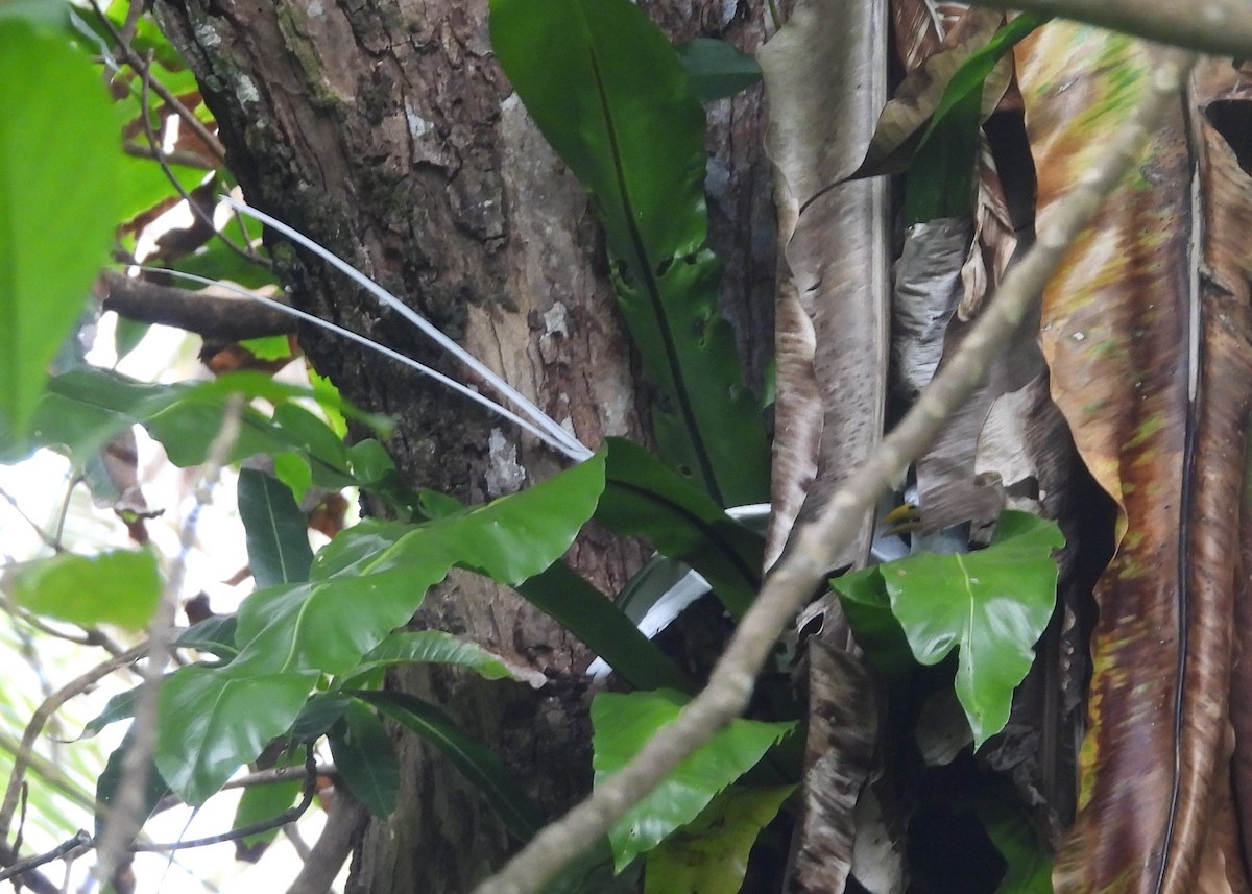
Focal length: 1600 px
- the white tail streamer @ column 393, row 355 camera distance: 115 centimeters
- estimated 3D distance, the spot at pixel column 82, row 402 to the white tail streamer @ column 393, row 355: 22 centimeters
- the spot at pixel column 336, row 177 depth from viewpoint: 120 centimeters
- estimated depth of the spot at pixel column 82, row 402: 105 centimeters
- the spot at pixel column 815, row 418 depth: 107 centimeters
- distance the spot at pixel column 815, row 418 to the spot at pixel column 375, row 279: 36 centimeters
- range to the spot at pixel column 375, row 279: 120 centimeters
